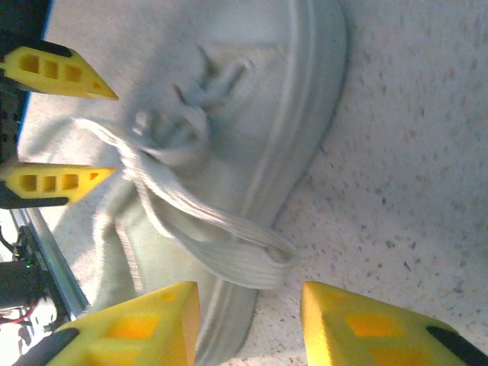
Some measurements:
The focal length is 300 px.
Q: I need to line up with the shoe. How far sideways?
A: Compared with the fingertips, the shoe sits off to the side by 1.6 cm left.
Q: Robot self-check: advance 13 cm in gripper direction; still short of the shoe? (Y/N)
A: N
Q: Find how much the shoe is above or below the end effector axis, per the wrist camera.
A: According to the wrist camera, the shoe sits relative to the claw's center line at 1.7 cm up.
